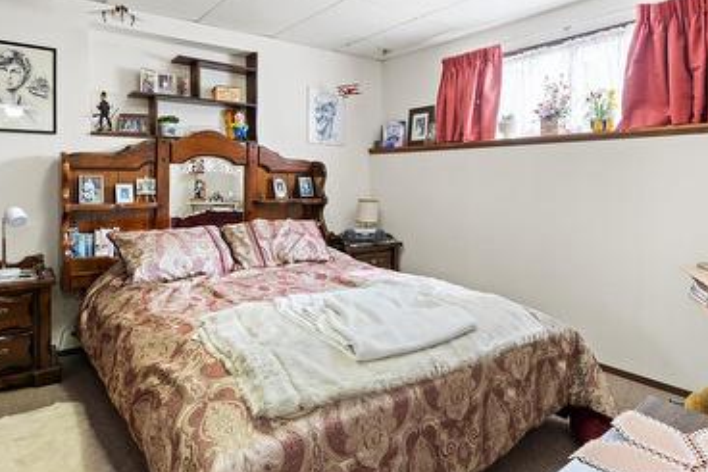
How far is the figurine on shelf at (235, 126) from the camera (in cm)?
355.4
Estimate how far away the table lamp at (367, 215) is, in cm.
412.5
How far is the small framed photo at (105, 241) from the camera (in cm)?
288.3
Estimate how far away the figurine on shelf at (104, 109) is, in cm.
301.0
